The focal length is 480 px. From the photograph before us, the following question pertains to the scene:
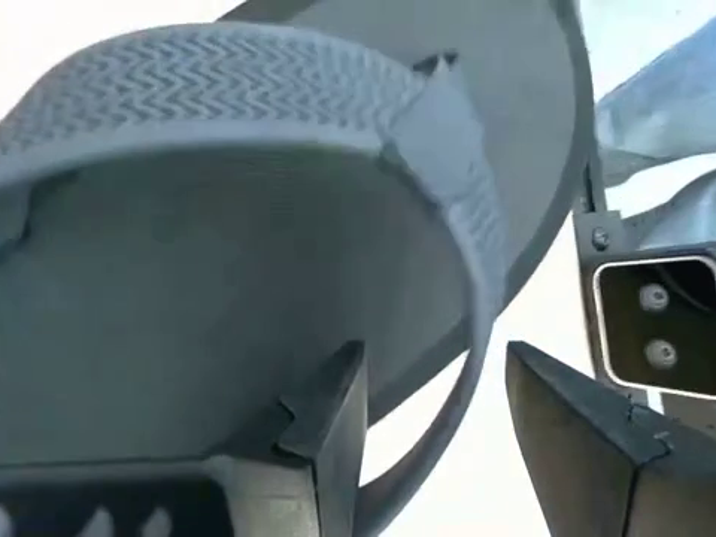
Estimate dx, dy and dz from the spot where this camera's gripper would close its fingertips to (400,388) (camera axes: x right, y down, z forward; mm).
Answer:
(-6, 15, 31)

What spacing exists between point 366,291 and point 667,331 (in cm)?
9.2

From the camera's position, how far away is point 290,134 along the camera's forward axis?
0.276 ft

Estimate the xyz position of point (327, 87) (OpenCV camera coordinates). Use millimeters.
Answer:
(-5, -33, 88)

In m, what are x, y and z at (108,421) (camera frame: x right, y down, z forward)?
(-0.059, 0.036, 0.118)

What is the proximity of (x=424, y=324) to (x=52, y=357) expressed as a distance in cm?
9.1

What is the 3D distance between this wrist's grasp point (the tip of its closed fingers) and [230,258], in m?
0.056

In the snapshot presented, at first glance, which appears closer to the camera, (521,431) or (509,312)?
(521,431)

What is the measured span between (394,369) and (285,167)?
0.064m

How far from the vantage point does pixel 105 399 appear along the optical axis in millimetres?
118

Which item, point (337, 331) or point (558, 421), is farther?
point (337, 331)

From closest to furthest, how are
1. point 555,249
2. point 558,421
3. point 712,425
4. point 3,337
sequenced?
point 558,421 → point 3,337 → point 712,425 → point 555,249

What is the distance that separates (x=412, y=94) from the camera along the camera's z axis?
0.094 m

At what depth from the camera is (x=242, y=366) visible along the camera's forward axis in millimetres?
126

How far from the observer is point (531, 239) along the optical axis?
0.527ft

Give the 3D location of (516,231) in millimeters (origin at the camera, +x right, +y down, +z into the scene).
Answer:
(54, -12, 159)

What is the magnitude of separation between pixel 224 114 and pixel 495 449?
128 mm

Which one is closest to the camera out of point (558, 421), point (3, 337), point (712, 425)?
point (558, 421)

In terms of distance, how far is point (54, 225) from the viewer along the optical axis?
0.110 metres

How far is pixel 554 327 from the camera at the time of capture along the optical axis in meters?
0.160

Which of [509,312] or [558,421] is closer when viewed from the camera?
[558,421]

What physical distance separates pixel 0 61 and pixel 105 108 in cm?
6.4

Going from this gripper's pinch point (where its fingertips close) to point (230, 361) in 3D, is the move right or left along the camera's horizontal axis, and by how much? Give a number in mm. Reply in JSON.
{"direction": "left", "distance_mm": 51}

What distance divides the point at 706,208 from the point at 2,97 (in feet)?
2.346

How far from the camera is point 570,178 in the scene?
168 millimetres

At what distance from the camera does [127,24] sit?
0.425ft

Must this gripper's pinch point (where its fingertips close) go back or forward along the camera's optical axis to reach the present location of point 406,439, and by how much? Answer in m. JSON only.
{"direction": "forward", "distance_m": 0.038}
